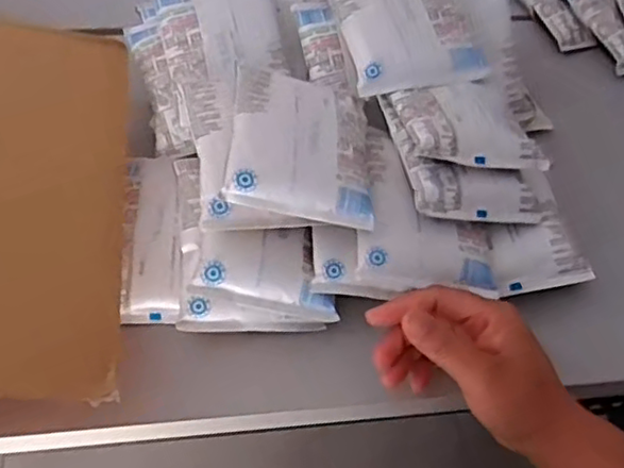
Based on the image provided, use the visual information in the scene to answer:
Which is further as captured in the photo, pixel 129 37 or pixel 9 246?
pixel 129 37

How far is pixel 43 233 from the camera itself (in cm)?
40.8

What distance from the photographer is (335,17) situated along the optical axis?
53.4 cm

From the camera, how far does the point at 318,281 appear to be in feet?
1.463

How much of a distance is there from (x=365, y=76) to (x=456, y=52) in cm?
7.3

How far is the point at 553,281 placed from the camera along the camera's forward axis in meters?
0.469

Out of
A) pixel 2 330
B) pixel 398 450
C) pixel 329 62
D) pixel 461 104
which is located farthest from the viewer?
pixel 398 450

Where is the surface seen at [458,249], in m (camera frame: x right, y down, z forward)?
(0.097, 0.010, 0.459)

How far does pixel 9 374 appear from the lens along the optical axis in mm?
353

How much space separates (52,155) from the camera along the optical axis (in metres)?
0.433

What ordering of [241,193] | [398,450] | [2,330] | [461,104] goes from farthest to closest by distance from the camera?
1. [398,450]
2. [461,104]
3. [241,193]
4. [2,330]

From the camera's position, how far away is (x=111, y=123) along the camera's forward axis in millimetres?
458

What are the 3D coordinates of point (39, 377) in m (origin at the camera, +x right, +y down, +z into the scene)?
(-0.142, 0.075, 0.358)

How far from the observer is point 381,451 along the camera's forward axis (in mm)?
1083

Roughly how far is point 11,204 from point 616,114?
558mm

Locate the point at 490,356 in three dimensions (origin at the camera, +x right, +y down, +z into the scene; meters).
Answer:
(0.102, 0.070, 0.394)

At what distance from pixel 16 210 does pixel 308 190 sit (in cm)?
17.7

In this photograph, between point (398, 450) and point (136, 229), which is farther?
point (398, 450)

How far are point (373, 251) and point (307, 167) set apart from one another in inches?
2.66

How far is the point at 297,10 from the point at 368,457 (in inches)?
30.10

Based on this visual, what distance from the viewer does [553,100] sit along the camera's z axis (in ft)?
2.428

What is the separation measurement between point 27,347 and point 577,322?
26.81 inches

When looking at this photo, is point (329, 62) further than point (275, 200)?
Yes
